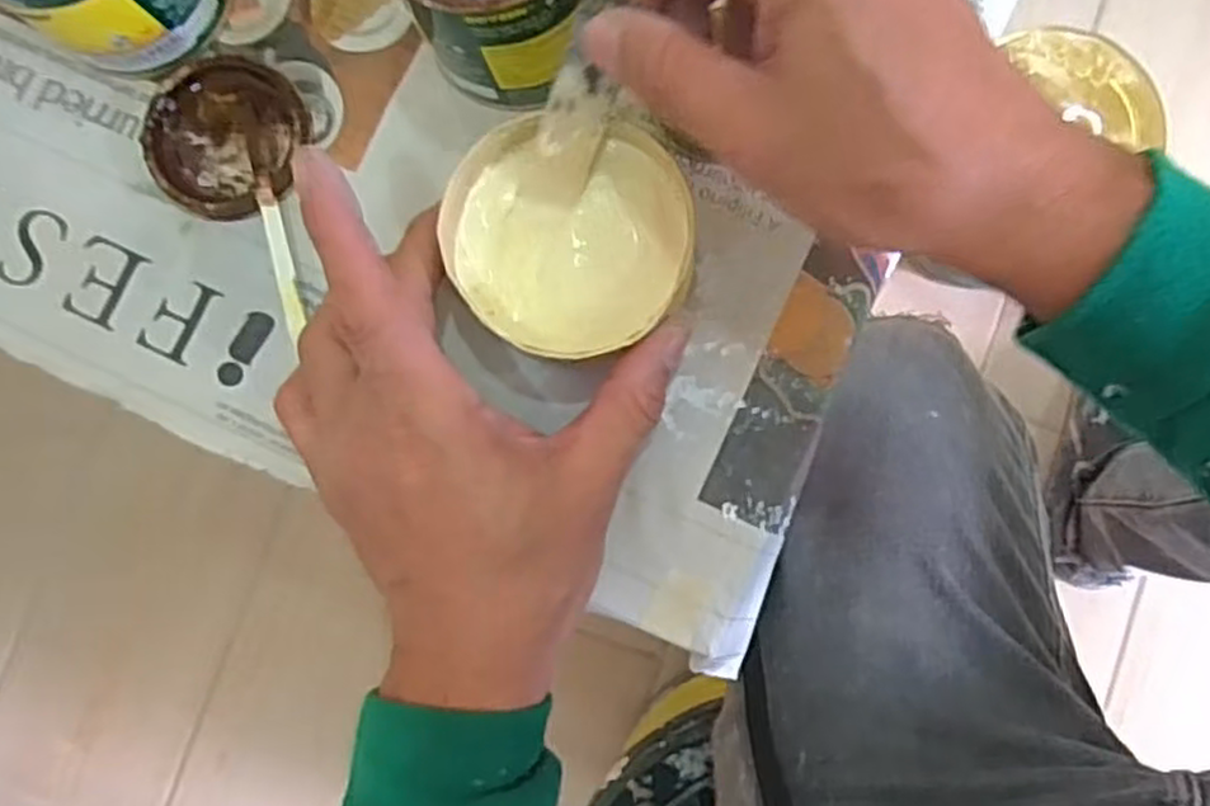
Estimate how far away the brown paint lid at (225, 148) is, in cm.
34.0
